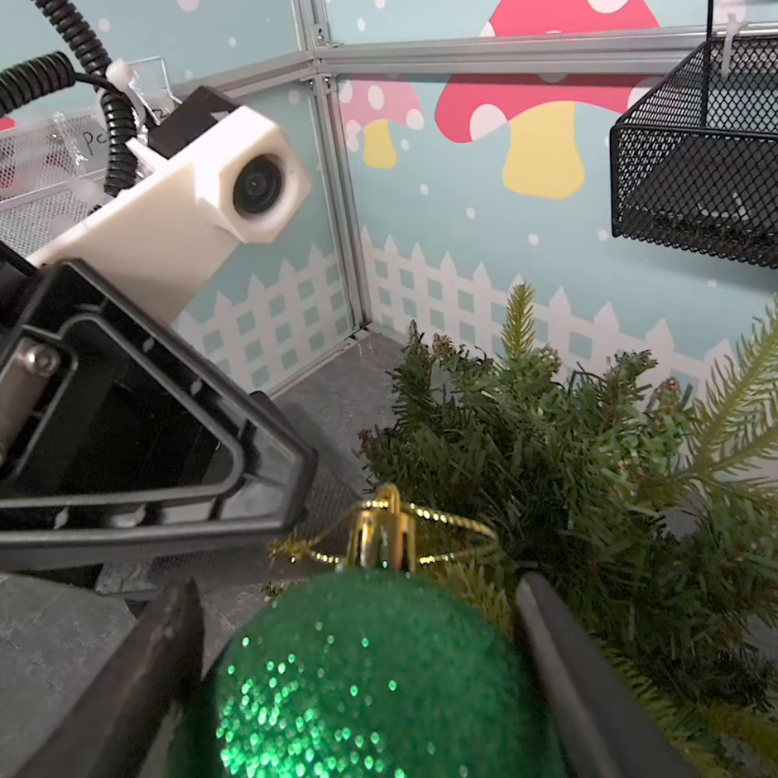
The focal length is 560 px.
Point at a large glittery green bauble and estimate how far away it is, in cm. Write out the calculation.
Position in the image: (366, 705)
Endpoints: (198, 693), (539, 693)
Span in the image = 539 − 198 = 341 px
Physical span ≈ 4.4 cm
Distance = focal length × physical span / span in the image = 560 × 4.4 / 341 = 7.2 cm
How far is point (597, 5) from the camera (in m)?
0.531
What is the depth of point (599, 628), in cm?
19.8
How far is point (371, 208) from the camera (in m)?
0.920
